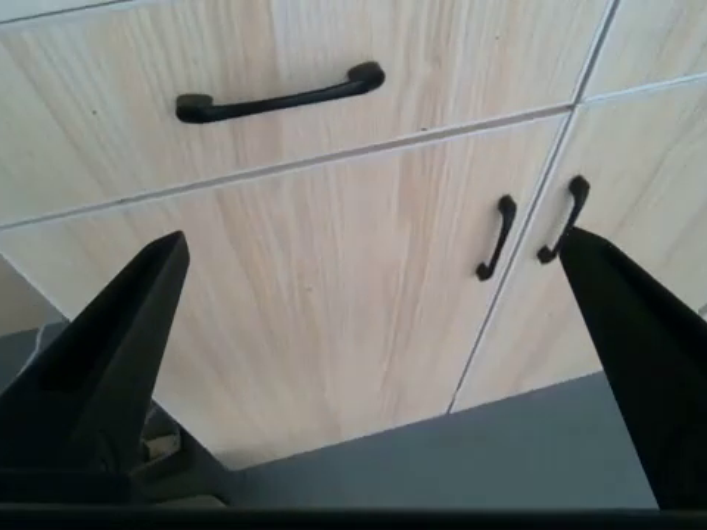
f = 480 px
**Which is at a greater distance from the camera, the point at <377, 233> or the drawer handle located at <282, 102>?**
Probably the point at <377, 233>.

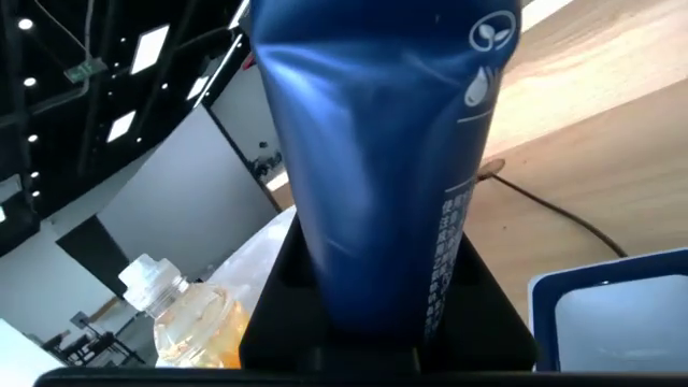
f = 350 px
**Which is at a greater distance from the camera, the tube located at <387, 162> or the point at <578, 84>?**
Probably the point at <578, 84>.

